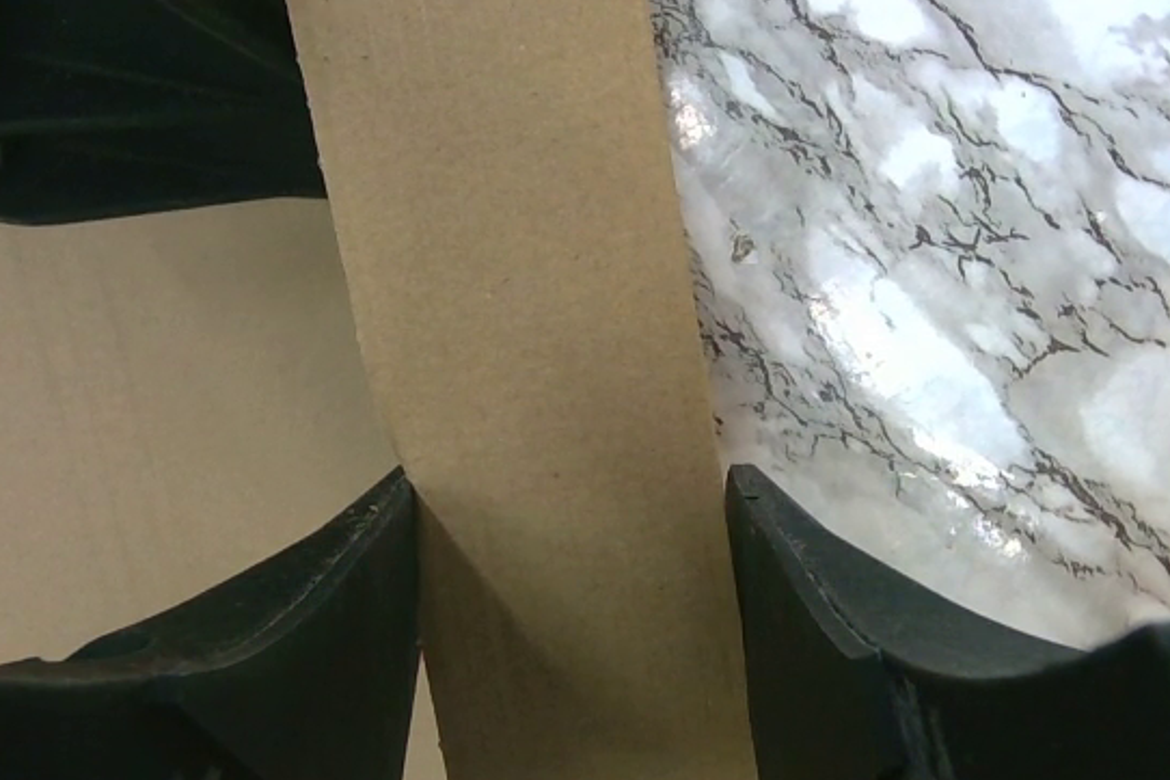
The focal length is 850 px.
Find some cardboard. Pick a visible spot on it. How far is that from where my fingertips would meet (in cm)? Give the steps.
Where the fingertips would meet: at (582, 484), depth ≈ 14.9 cm
Cardboard: at (473, 20), depth ≈ 11.9 cm
Ahead = object depth − fingertip depth = 11.9 − 14.9 = -3.0 cm
Right of the fingertips ≈ -1.4 cm
Down from the fingertips ≈ -6.9 cm
Straight-line distance = √(ahead² + right² + down²) = √((-3.0)² + (-1.4)² + (-6.9)²) = 7.7 cm
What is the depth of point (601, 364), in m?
0.12
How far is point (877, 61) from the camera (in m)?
0.20
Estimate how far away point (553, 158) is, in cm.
12.1
